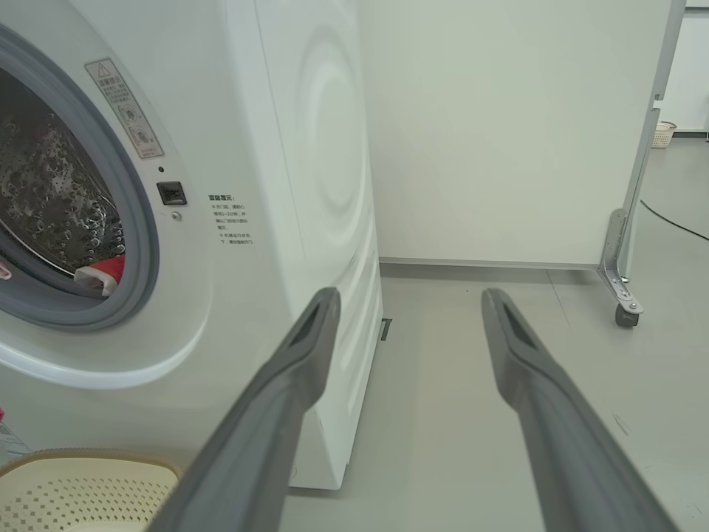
Query: What's the as-the-crow-flies distance from the spot at pixel <217, 256> to the spot at pixel <365, 301>, in centimeters?
Result: About 39.2 cm.
Query: From the camera, how far is the spot at pixel <94, 43>, in centimeters?
Result: About 29.8 cm.
Query: What depth would a depth sensor at the camera report for the spot at pixel <365, 301>, in centimeters?
Result: About 70.2 cm.
Query: Would you say the spot at pixel <217, 256> or the spot at pixel <238, 69> is farther from the camera?
Result: The spot at pixel <217, 256>.
Query: Quick one: the spot at pixel <625, 31> nearer the lens than the spot at pixel <684, 191>? True or false?
Result: True.
Query: Compute the depth of the spot at pixel <211, 183> in camera coordinates. Measure in centimeters.
Result: About 31.4 cm.
